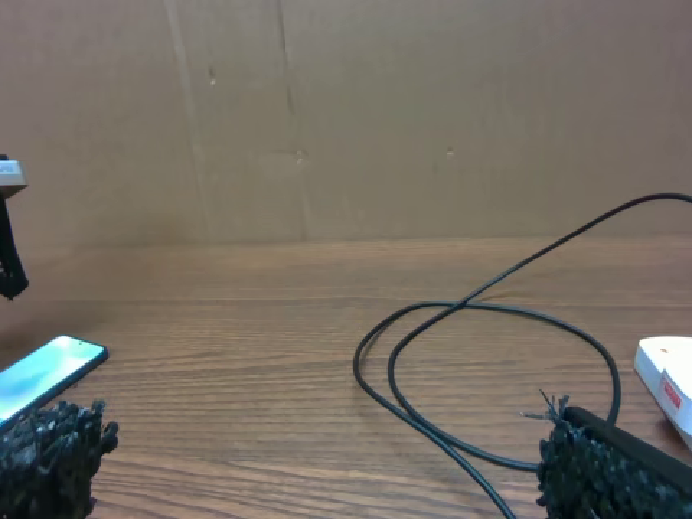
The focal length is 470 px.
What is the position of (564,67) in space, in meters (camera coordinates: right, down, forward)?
(0.243, -0.214, 0.527)

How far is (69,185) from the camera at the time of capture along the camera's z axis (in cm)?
66.6

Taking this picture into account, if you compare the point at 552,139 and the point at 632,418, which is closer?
the point at 632,418

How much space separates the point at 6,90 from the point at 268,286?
46.4cm

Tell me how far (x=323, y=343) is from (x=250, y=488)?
6.03 inches

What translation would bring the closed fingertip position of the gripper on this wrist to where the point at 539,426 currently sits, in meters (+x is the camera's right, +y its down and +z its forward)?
(0.135, 0.079, 0.226)

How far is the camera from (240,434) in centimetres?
33.5

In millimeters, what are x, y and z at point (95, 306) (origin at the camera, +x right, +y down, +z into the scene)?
(-289, 54, 526)

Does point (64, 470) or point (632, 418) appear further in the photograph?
point (632, 418)

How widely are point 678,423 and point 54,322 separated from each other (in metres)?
0.567

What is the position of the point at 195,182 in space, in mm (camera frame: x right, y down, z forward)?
(-209, -107, 639)

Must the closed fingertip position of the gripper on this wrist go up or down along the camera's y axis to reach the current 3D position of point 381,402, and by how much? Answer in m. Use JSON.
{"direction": "down", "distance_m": 0.071}

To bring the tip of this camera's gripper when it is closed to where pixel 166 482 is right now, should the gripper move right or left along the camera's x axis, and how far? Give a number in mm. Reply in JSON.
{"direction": "left", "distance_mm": 114}

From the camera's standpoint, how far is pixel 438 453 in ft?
1.009

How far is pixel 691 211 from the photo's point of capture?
22.63 inches

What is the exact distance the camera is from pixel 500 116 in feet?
1.826

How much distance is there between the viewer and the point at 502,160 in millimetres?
577

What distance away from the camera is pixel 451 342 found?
1.366ft

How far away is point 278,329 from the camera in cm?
45.4

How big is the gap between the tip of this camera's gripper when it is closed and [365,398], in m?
0.273

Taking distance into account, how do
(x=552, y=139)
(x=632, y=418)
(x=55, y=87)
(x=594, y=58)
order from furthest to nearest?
1. (x=55, y=87)
2. (x=552, y=139)
3. (x=594, y=58)
4. (x=632, y=418)

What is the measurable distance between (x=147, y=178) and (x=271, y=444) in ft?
1.519

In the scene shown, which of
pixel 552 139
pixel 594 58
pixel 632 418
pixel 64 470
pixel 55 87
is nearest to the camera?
pixel 64 470

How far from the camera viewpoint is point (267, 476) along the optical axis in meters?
0.301

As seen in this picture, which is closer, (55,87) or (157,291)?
(157,291)

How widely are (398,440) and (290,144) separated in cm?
40.5

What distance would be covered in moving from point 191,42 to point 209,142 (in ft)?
0.398
